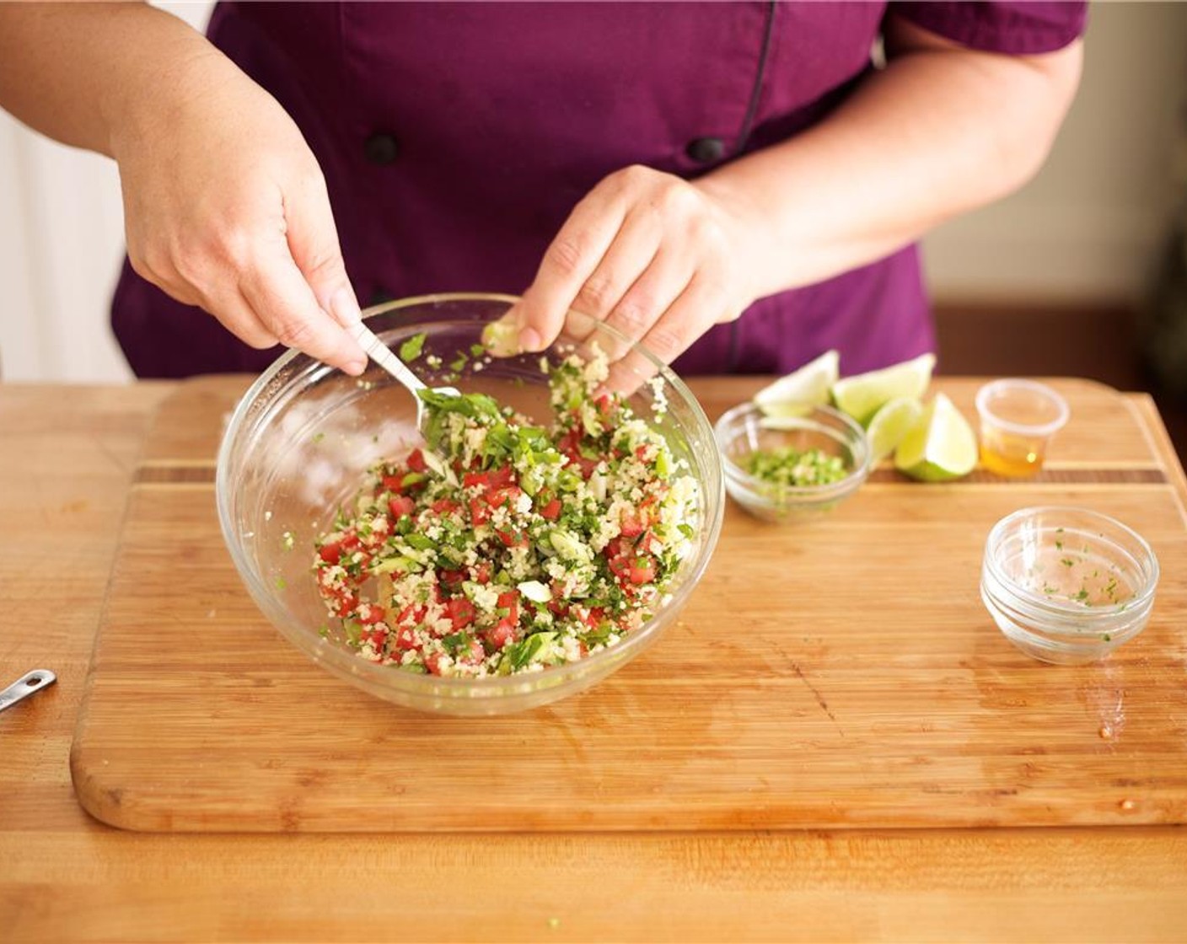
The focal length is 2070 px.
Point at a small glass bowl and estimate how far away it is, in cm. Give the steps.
Pixel: (1066, 582)
Edge pixels: (983, 563), (1152, 601)
Apparent span = √((1152 - 983)² + (601 - 563)²) = 173 px
True span ≈ 7.5 cm
Depth = focal length · true span / apparent span = 2070 · 7.5 / 173 = 89.7 cm
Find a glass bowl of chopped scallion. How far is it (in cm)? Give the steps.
Pixel: (791, 461)
Edge pixels: (722, 458), (869, 464)
Apparent span = √((869 - 722)² + (464 - 458)²) = 147 px
True span ≈ 6.8 cm
Depth = focal length · true span / apparent span = 2070 · 6.8 / 147 = 95.8 cm
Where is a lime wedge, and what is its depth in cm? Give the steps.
Pixel: (882, 386)
Edge pixels: (835, 403), (934, 366)
Apparent span = √((934 - 835)² + (403 - 366)²) = 106 px
True span ≈ 5.1 cm
Depth = focal length · true span / apparent span = 2070 · 5.1 / 106 = 99.6 cm
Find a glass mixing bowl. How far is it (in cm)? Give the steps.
Pixel: (375, 423)
Edge pixels: (218, 501), (717, 455)
Apparent span = √((717 - 218)² + (501 - 455)²) = 501 px
True span ≈ 22.1 cm
Depth = focal length · true span / apparent span = 2070 · 22.1 / 501 = 91.3 cm
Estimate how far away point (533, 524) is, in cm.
85.2
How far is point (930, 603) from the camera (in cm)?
90.4
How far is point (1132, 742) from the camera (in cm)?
84.4
